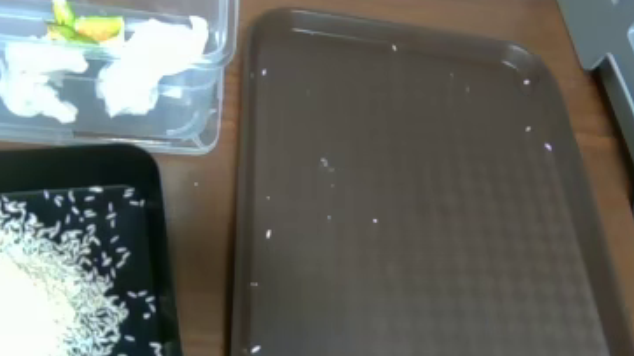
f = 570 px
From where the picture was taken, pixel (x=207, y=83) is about 38.1 centimeters away.
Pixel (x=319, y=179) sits 45.2 centimeters from the camera.
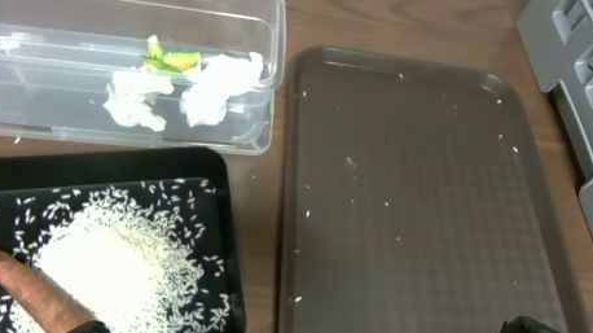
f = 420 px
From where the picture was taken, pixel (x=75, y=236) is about 36.5 centimeters away.
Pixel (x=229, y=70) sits 47.3 centimeters from the camera.
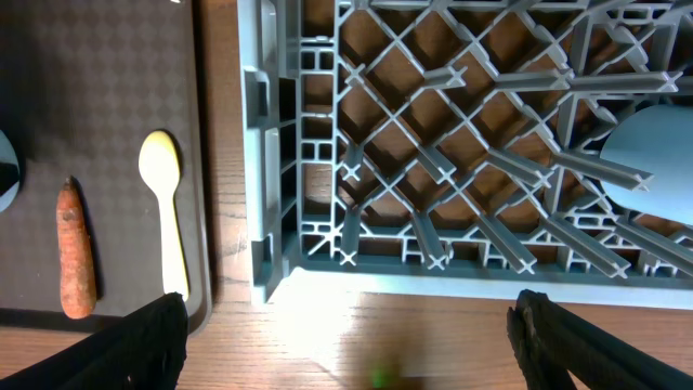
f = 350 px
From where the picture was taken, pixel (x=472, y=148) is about 27.8 centimeters away.
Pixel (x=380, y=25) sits 24.6 centimeters from the camera.
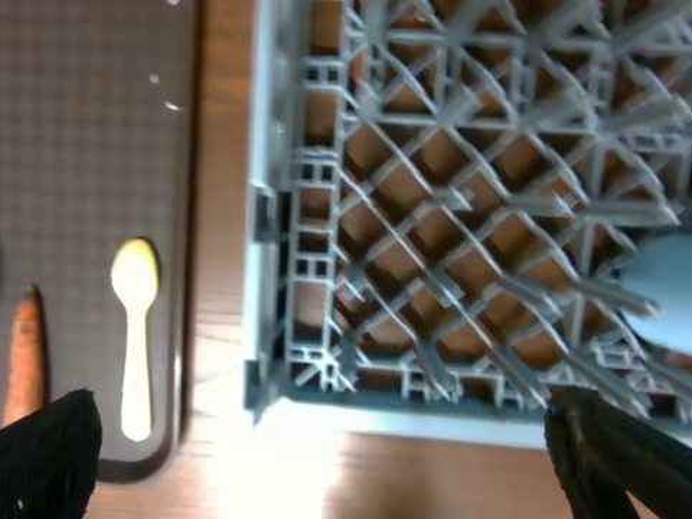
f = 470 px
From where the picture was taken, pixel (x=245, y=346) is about 25.4 centimeters away.
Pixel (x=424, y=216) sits 34.0 centimeters from the camera.
